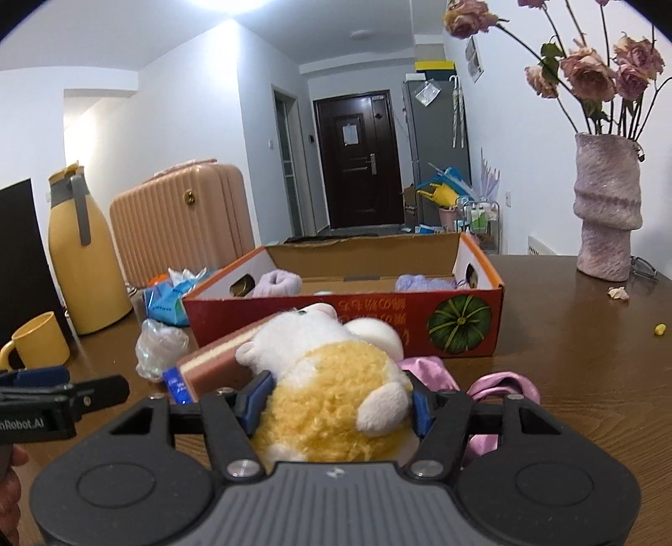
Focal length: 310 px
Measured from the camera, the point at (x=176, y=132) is 101.0 inches away.
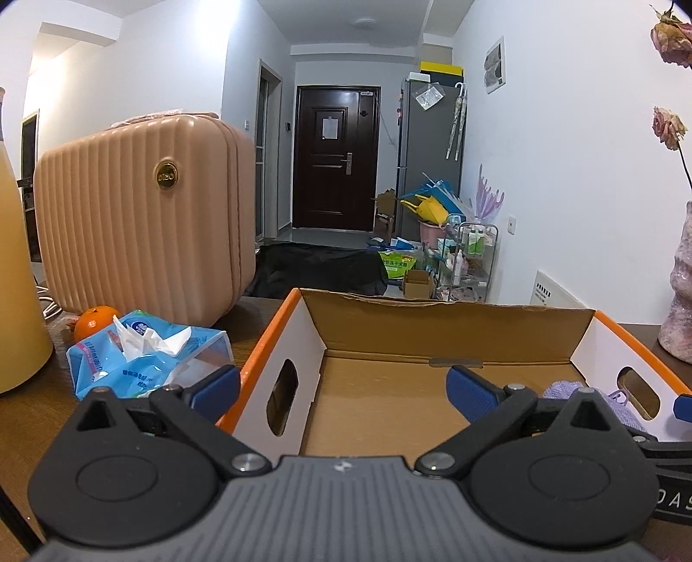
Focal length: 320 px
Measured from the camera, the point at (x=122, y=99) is 83.4 inches away.
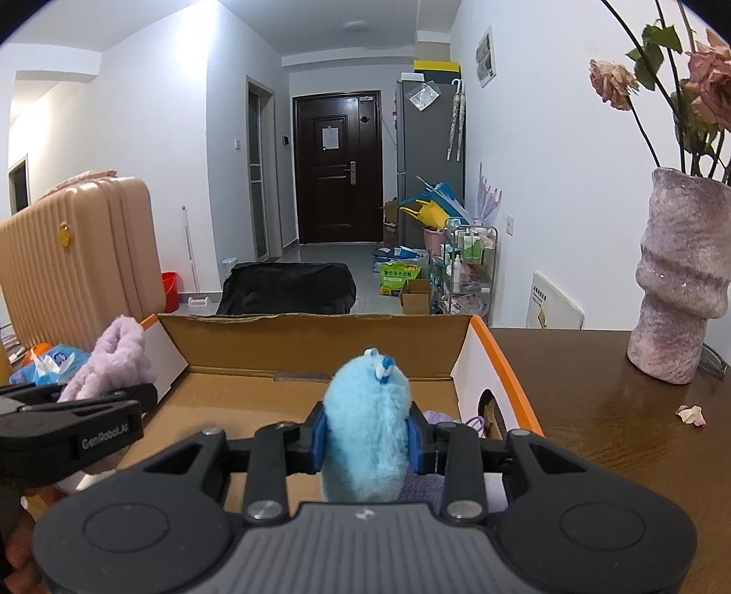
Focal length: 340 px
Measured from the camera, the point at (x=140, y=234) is 15.0 inches away.
